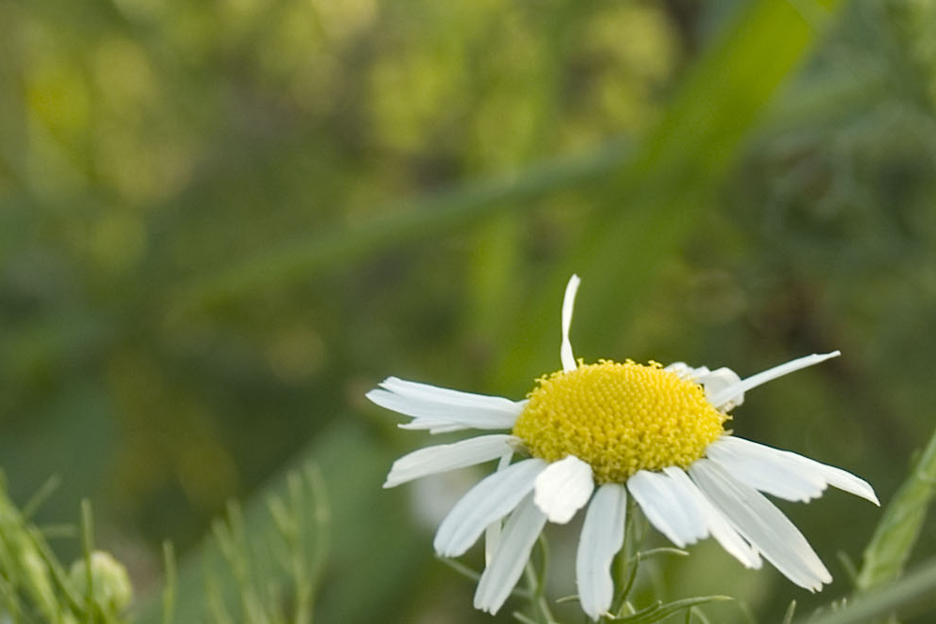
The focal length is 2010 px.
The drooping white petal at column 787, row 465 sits 122 millimetres from the camera.
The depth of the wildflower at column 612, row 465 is 126 millimetres.
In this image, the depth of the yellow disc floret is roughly 127 millimetres.
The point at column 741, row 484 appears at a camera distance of 126 millimetres.
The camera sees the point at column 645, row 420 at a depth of 128 millimetres.
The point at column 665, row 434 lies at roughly 128 millimetres from the camera.
